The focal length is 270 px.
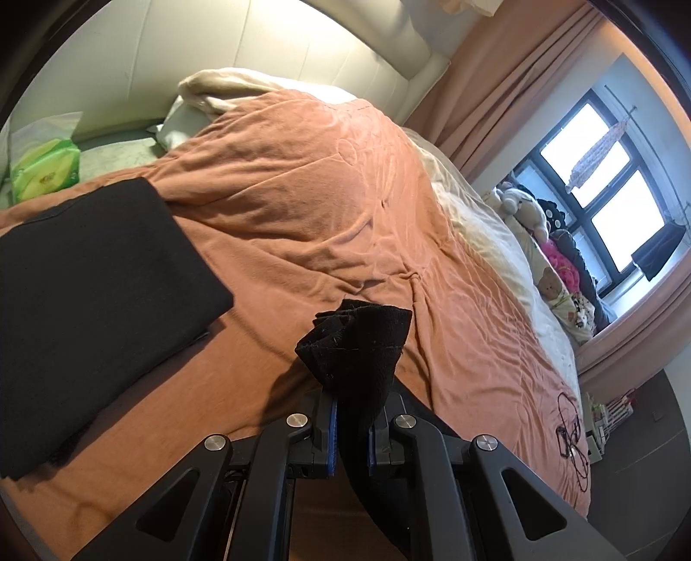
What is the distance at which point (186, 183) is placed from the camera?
28.5cm

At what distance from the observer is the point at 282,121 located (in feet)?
1.06

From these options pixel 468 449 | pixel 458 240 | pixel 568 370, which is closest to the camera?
pixel 468 449

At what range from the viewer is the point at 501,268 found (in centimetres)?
81.4

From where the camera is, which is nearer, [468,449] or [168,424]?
[468,449]

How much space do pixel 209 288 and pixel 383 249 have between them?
326mm

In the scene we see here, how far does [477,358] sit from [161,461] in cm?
53.9

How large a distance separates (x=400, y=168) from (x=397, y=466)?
0.69m

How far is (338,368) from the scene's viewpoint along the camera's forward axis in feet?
0.30

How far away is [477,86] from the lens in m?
0.93

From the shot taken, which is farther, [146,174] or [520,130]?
[520,130]

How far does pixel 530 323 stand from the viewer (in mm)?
789

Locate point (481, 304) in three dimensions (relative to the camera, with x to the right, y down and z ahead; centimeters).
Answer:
(35.9, 1.9, 67.0)

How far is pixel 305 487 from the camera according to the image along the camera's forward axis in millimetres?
207

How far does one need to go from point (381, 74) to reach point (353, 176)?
0.84m

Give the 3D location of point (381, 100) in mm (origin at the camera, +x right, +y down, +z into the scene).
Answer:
(149, -893, 976)

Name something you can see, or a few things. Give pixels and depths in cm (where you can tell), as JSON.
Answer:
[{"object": "orange blanket", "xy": [302, 207], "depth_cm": 35.7}, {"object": "folded black garment", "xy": [87, 276]}, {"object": "headboard", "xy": [259, 52]}]

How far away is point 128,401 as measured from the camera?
0.520ft
